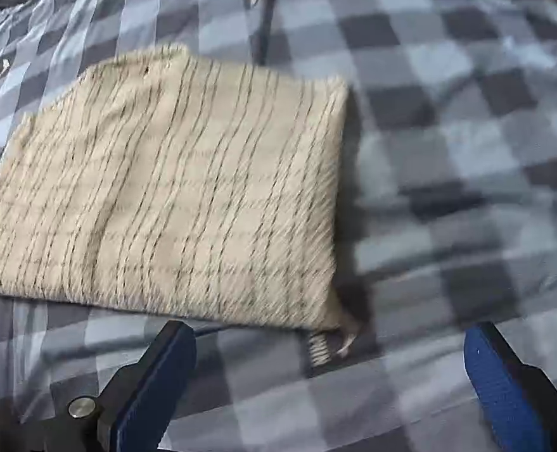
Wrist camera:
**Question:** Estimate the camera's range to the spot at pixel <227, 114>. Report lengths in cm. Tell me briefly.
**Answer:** 39.7 cm from the camera.

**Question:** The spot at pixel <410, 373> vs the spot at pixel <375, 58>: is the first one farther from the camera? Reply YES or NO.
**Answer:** NO

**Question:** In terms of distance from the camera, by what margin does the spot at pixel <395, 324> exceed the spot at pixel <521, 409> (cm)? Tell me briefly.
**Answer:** Around 23.0 cm deeper.

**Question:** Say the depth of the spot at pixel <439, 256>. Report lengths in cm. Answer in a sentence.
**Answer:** The spot at pixel <439, 256> sits about 30.8 cm away.

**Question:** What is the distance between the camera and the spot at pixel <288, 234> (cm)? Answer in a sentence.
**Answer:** The depth is 31.7 cm.

